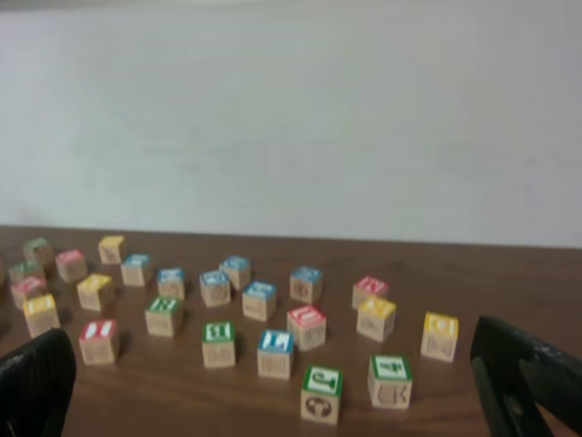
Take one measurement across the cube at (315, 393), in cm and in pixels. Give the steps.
Actual size ≈ 3.0 cm
Opposite edges: (301, 392), (339, 396)
Size in pixels = √((339 - 301)² + (396 - 392)²) = 38 px
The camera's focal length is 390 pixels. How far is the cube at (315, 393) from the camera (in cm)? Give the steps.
Distance = focal length × actual size / size in pixels = 390 × 3.0 / 38 = 30.8 cm
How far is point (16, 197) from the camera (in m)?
0.71
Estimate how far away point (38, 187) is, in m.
0.69
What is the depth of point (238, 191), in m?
0.64
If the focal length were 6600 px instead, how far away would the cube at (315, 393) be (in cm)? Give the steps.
Distance = focal length × actual size / size in pixels = 6600 × 3.0 / 38 = 521.1 cm
